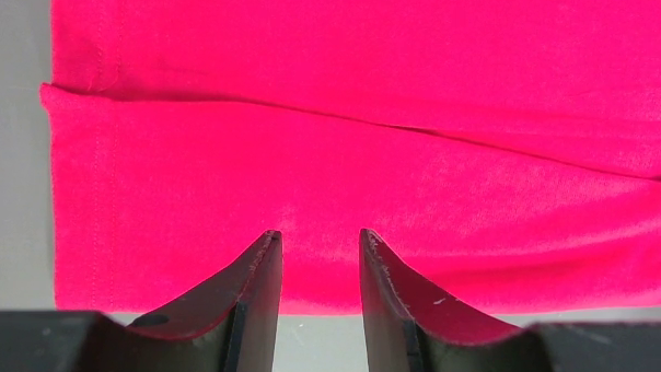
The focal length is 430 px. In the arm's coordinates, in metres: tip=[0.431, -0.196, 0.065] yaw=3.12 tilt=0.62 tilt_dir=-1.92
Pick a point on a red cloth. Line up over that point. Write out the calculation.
Red cloth: pixel (438, 85)
Going straight down, the gripper lands at: (298, 203)
Offset right in the image ≈ 0.061 m
Offset up in the image ≈ 0.049 m
Image right, in the arm's axes = (cos(yaw), sin(yaw)) = (cos(3.12), sin(3.12)) = (-1.000, 0.022)
Image up, in the arm's axes = (-sin(yaw), cos(yaw)) = (-0.022, -1.000)
Move = offset right × image right + offset up × image up = 0.061 × (-1.000, 0.022) + 0.049 × (-0.022, -1.000) = (-0.062, -0.048) m
Goal = tip + move = (0.431, -0.196) + (-0.062, -0.048) = (0.369, -0.244) m
Distance to move = √((-0.062)² + (-0.048)²) = 0.078 m
Lined up to begin with (within 0.02 m)? 0.078 ≥ 0.02, so no
